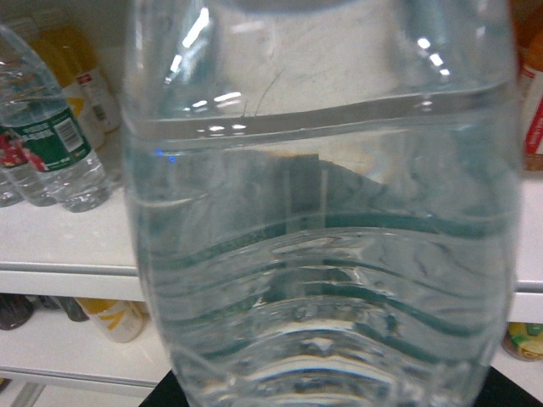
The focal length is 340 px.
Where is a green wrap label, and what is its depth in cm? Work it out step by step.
Pixel: (55, 143)
Edges: (43, 121), (65, 166)
Size in pixels = sqrt((65 - 43)^2 + (166 - 121)^2) = 50 px
Real size ≈ 5.0 cm
Depth = focal length * real size / size in pixels = 340 * 5.0 / 50 = 34.0 cm
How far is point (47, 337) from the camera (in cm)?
64.3
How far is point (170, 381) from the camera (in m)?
0.131
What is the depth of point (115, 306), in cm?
55.3
